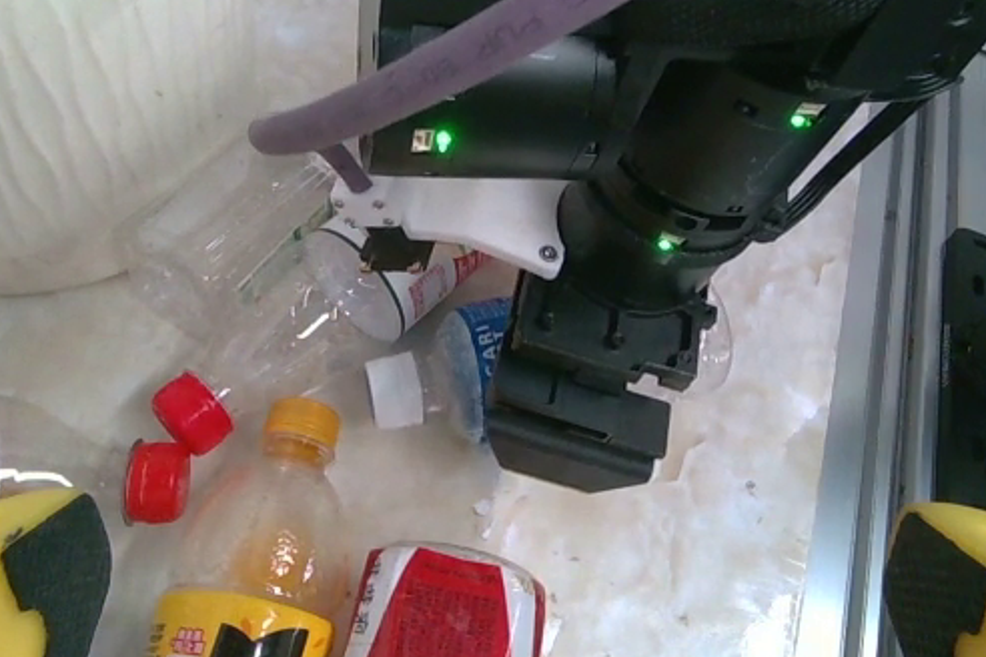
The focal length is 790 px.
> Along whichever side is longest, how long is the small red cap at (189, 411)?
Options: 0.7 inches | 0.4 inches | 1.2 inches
1.2 inches
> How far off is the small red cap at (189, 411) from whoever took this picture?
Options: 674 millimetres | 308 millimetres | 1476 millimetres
308 millimetres
